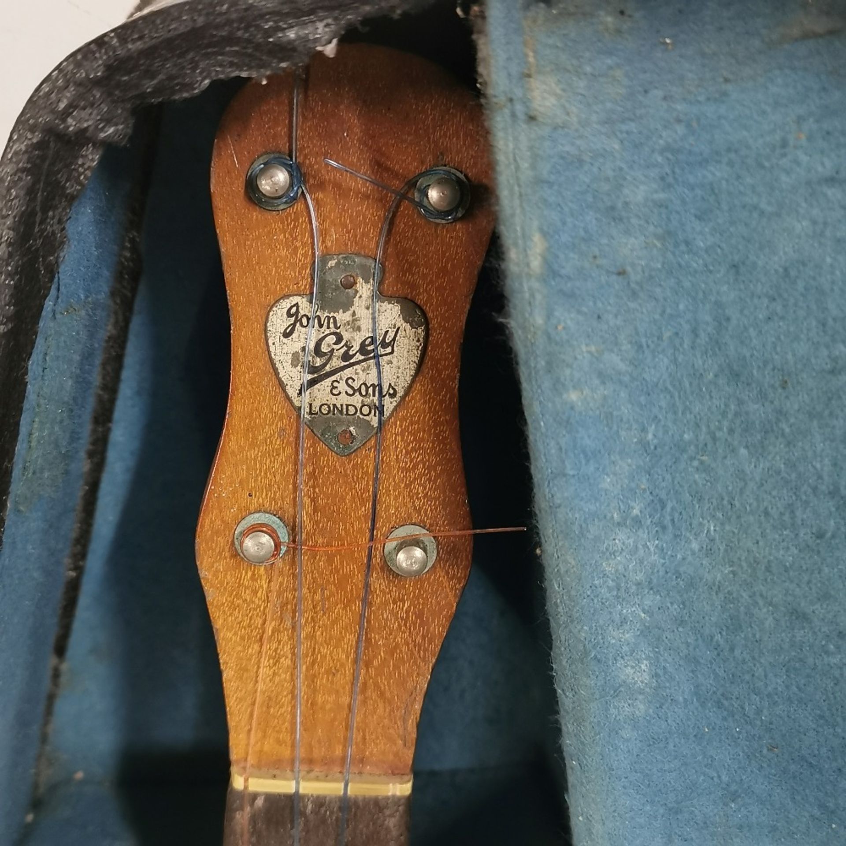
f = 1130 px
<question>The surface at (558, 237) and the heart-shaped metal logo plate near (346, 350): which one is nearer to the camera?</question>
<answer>Comparing how far the surface at (558, 237) and the heart-shaped metal logo plate near (346, 350) are from the camera, the nearer is the surface at (558, 237).</answer>
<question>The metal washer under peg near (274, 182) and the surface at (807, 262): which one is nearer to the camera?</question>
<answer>Comparing how far the metal washer under peg near (274, 182) and the surface at (807, 262) are from the camera, the nearer is the surface at (807, 262).</answer>
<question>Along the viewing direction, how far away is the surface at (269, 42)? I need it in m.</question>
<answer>From the viewpoint of this photo, the surface at (269, 42) is 0.176 meters away.</answer>
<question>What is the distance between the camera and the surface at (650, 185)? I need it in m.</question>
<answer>The picture puts the surface at (650, 185) at a depth of 0.169 meters.</answer>
